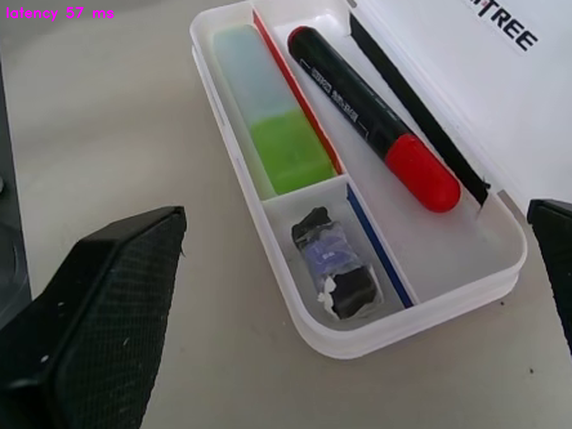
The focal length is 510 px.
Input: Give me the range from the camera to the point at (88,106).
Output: Roughly 26 centimetres.
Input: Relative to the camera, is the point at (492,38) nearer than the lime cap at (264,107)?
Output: Yes.
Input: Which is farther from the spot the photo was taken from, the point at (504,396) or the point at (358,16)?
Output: The point at (358,16).
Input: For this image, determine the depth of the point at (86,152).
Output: Roughly 24 centimetres.
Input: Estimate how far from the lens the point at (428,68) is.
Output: Roughly 23 centimetres.
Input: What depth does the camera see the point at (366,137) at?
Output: Roughly 22 centimetres.
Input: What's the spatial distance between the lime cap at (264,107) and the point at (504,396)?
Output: Roughly 15 centimetres.
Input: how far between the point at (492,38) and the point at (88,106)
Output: Roughly 20 centimetres.
